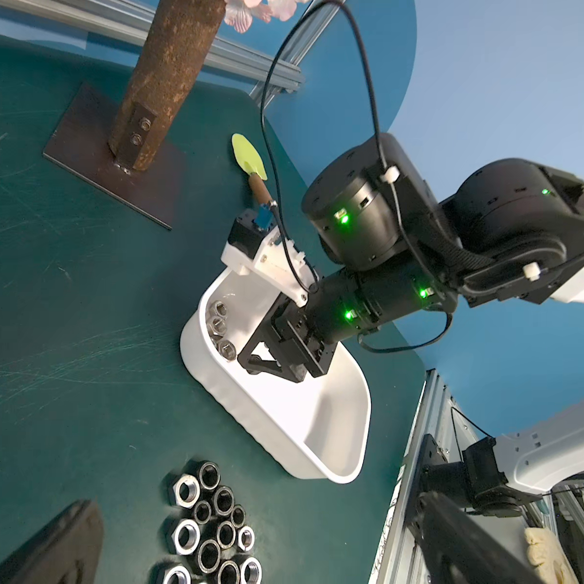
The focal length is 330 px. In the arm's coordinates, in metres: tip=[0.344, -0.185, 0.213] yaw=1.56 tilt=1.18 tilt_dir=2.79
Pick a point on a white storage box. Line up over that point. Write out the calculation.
White storage box: at (304, 454)
Going straight down, the gripper lands at: (77, 526)
Offset right in the image ≈ 0.174 m
Offset up in the image ≈ 0.057 m
Image right, in the arm's axes = (cos(yaw), sin(yaw)) = (cos(1.56), sin(1.56)) = (0.011, 1.000)
Image up, in the arm's axes = (-sin(yaw), cos(yaw)) = (-1.000, 0.011)
Move = offset right × image right + offset up × image up = 0.174 × (0.011, 1.000) + 0.057 × (-1.000, 0.011) = (-0.055, 0.175) m
Target = tip + move = (0.344, -0.185) + (-0.055, 0.175) = (0.289, -0.010) m
Length of the move = √((-0.055)² + 0.175²) = 0.183 m
Lined up already (within 0.02 m)? 0.183 ≥ 0.02, so no
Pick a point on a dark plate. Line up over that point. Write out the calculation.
Dark plate: at (112, 157)
Going straight down, the gripper lands at: (77, 526)
Offset right in the image ≈ -0.060 m (measured parallel to the ground, though from here the point appears right of the landing spot)
Offset up in the image ≈ 0.319 m
Image right, in the arm's axes = (cos(yaw), sin(yaw)) = (cos(1.56), sin(1.56)) = (0.011, 1.000)
Image up, in the arm's axes = (-sin(yaw), cos(yaw)) = (-1.000, 0.011)
Move = offset right × image right + offset up × image up = -0.060 × (0.011, 1.000) + 0.319 × (-1.000, 0.011) = (-0.320, -0.056) m
Target = tip + move = (0.344, -0.185) + (-0.320, -0.056) = (0.024, -0.241) m
Length of the move = √((-0.320)² + (-0.056)²) = 0.325 m
Lined up already (within 0.02 m)? 0.325 ≥ 0.02, so no
